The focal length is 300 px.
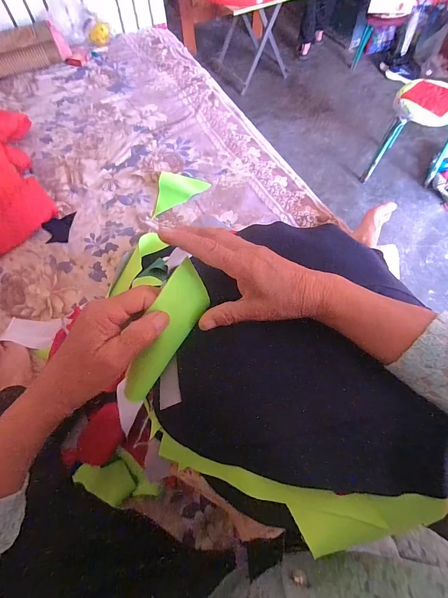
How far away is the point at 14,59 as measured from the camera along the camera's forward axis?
1.060 metres

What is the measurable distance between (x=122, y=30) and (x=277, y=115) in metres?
1.037

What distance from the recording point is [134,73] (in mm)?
1103

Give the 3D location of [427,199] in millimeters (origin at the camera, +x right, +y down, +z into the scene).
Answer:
(1150, -560, 1637)

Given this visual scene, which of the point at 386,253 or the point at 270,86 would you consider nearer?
the point at 386,253

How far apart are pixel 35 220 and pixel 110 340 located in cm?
68.5

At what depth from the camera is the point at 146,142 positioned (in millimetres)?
926

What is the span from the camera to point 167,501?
518mm

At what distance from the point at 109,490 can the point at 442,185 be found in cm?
202.8

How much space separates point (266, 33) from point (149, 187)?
5.629 ft

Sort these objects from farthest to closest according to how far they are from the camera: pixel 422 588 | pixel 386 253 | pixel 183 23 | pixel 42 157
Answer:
pixel 183 23 → pixel 42 157 → pixel 386 253 → pixel 422 588

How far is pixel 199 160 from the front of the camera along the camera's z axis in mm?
900

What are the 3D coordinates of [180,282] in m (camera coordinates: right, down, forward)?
(-0.040, -0.016, 0.272)

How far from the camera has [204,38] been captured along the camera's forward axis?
2.085 metres

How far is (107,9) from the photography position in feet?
3.735

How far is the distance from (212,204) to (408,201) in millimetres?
1392

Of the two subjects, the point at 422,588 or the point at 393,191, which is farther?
the point at 393,191

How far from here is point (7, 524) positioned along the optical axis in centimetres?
23.9

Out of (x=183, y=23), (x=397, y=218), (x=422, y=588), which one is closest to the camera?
(x=422, y=588)

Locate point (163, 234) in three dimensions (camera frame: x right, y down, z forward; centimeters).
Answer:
(-5.2, -5.5, 25.4)

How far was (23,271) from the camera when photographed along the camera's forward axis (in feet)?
2.306

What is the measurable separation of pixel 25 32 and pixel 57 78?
0.196 m

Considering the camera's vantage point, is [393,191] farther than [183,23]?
No
